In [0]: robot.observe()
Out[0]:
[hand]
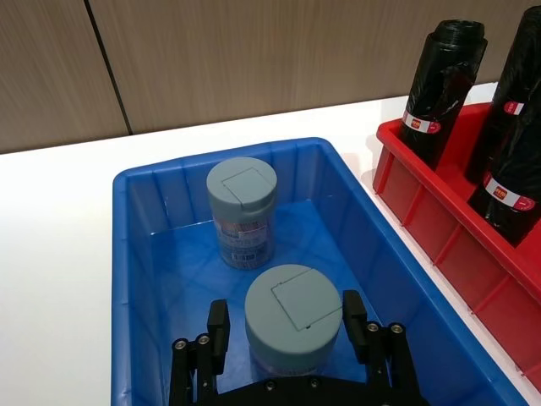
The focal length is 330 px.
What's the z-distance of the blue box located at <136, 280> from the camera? From the lens, the blue box located at <136, 280> is about 0.190 metres away.
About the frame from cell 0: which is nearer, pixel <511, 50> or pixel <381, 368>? Of pixel <511, 50> and pixel <381, 368>, the camera is closer to pixel <381, 368>.
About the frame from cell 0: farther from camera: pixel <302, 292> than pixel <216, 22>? Nope
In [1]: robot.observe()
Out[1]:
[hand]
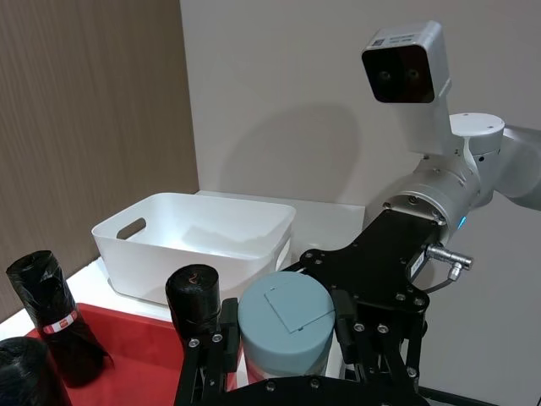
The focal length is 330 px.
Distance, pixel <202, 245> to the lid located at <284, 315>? Measured point to point, pixel <202, 245> and the lid located at <284, 315> are 0.536 metres apart.
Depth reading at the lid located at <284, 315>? In this image, the depth of the lid located at <284, 315> is roughly 0.164 metres.
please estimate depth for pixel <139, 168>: The camera is separated from pixel <139, 168> by 0.747 metres.
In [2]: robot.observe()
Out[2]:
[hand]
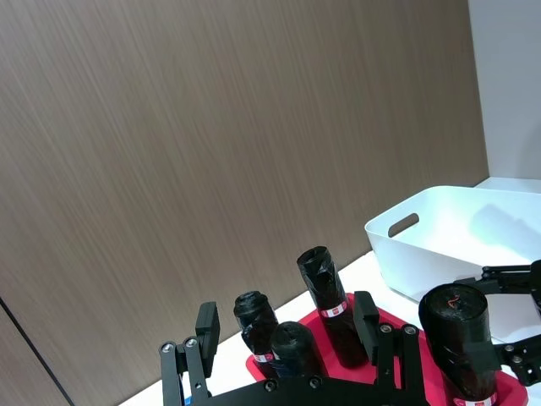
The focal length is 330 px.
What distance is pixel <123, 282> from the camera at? Pixel <123, 282> is at a depth of 0.487 metres.
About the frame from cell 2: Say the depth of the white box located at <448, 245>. Measured from the camera, the white box located at <448, 245> is 0.607 metres away.
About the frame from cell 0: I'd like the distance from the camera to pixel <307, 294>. The z-distance from the camera to pixel <307, 294> is 0.161 metres.
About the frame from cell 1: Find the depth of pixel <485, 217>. The distance from the camera to pixel <485, 217> comes out to 0.817 metres.
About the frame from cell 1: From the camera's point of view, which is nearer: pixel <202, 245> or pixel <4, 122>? Of pixel <202, 245> and pixel <4, 122>, the camera is closer to pixel <4, 122>.
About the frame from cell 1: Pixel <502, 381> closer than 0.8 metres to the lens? Nope
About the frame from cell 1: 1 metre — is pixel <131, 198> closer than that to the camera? Yep
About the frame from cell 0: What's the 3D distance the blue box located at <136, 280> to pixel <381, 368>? Going straight from the blue box located at <136, 280> to pixel <381, 368> covers 0.136 metres.
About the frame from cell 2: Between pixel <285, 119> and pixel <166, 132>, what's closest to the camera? Of pixel <285, 119> and pixel <166, 132>, the camera is closer to pixel <166, 132>.
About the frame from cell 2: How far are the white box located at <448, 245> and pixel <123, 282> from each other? distance from the white box located at <448, 245> to pixel <123, 282> is roughly 0.557 metres
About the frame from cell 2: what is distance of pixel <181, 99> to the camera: Measured from the camera, pixel <181, 99> is 0.494 metres away.
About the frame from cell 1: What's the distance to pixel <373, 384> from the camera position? Pixel <373, 384> sits 0.123 metres from the camera.
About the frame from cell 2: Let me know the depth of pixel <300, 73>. The distance from the camera to pixel <300, 73> comes out to 0.574 metres.
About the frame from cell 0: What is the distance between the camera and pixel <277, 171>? The distance from the camera to pixel <277, 171> comes out to 0.286 metres.
